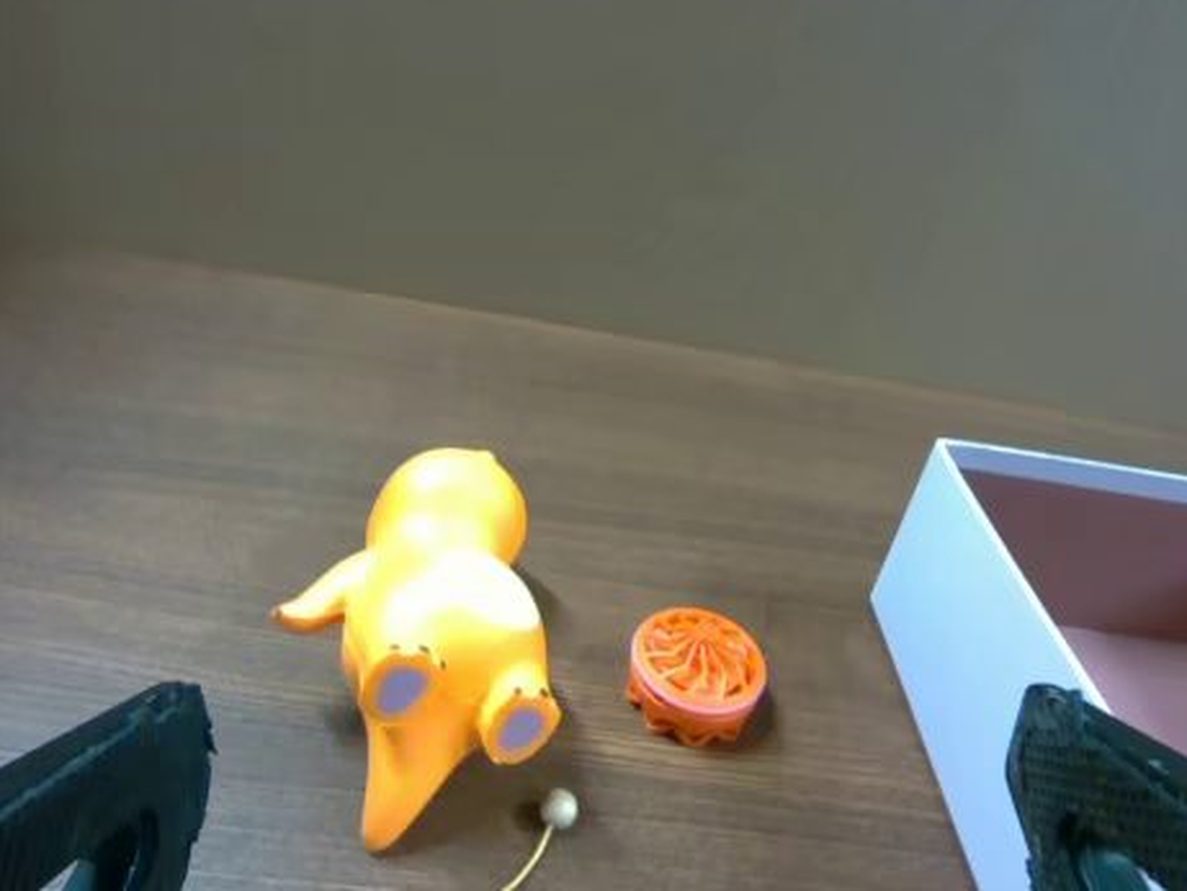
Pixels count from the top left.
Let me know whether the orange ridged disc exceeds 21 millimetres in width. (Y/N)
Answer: Y
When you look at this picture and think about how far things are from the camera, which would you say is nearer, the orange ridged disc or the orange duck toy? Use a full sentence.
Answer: In this photo, of the orange ridged disc and the orange duck toy, the one closer to the camera is the orange duck toy.
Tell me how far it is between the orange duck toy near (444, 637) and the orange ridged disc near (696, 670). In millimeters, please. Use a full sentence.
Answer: The orange duck toy and the orange ridged disc sit about 108 millimetres from each other.
